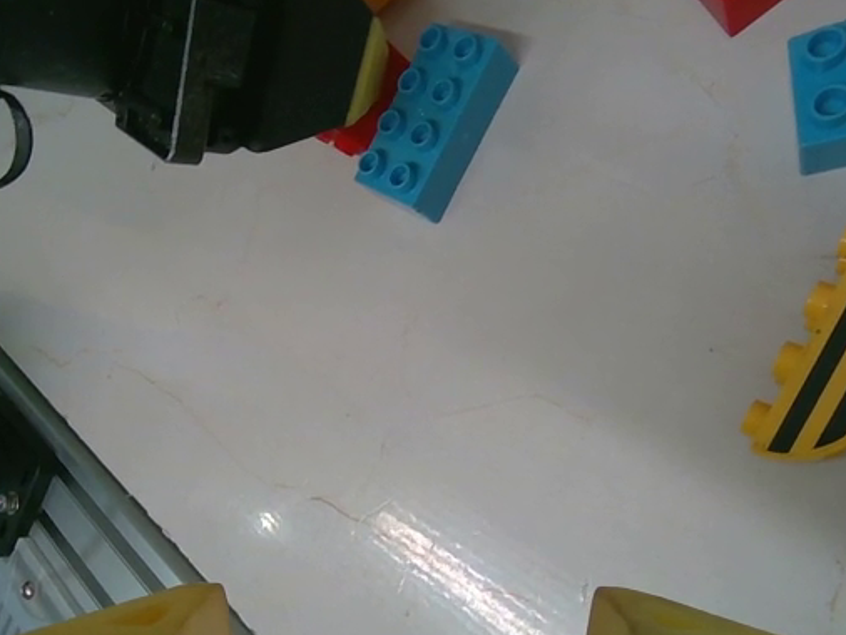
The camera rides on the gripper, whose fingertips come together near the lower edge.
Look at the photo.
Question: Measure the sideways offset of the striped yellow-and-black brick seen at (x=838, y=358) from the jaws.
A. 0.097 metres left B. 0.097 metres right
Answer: B. 0.097 metres right

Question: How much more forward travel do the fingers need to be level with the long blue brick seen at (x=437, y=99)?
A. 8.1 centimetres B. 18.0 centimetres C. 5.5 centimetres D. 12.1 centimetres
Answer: B. 18.0 centimetres

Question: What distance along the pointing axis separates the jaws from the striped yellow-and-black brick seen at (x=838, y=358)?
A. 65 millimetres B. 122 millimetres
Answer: A. 65 millimetres

